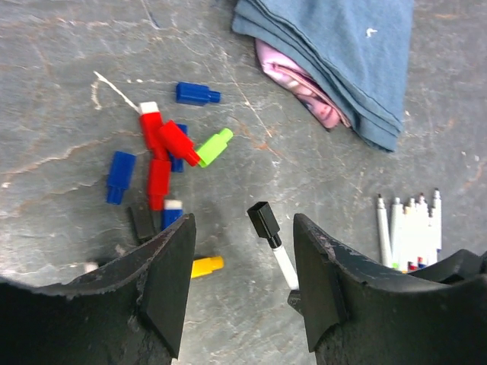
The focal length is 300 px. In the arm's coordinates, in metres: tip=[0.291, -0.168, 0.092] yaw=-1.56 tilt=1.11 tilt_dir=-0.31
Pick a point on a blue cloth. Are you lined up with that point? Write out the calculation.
Blue cloth: at (342, 52)
Going straight down, the gripper lands at: (186, 222)
Gap right in the picture ≈ 0.128 m
Gap up in the picture ≈ 0.151 m
Picture right, in the arm's axes = (cos(yaw), sin(yaw)) = (cos(-1.56), sin(-1.56)) = (0.011, -1.000)
Picture up, in the arm's axes = (-sin(yaw), cos(yaw)) = (1.000, 0.011)
Move = gap right · picture right + gap up · picture up = 0.128 · (0.011, -1.000) + 0.151 · (1.000, 0.011) = (0.152, -0.126) m
Goal = tip + move = (0.291, -0.168) + (0.152, -0.126) = (0.443, -0.294) m
Distance to move = √(0.152² + (-0.126)²) = 0.197 m
Lined up (within 0.02 m)? 0.197 ≥ 0.02, so no
